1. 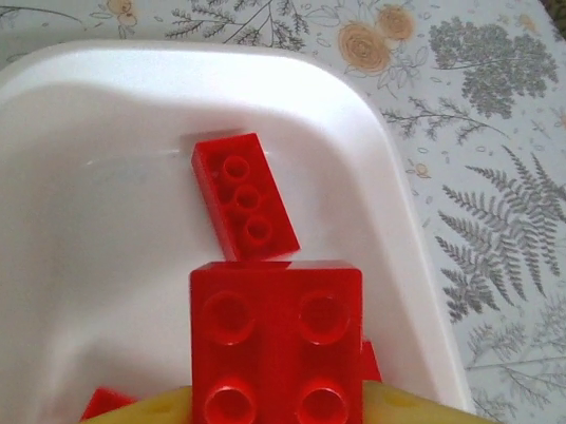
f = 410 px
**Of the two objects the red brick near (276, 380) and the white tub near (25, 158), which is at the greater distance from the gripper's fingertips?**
the white tub

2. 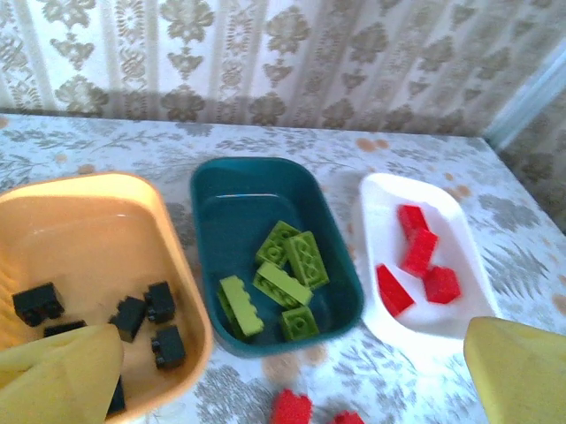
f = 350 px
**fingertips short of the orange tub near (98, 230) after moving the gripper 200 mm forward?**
yes

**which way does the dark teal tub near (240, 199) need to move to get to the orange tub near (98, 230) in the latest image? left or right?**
left

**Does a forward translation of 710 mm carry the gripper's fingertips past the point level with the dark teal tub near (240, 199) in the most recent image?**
yes

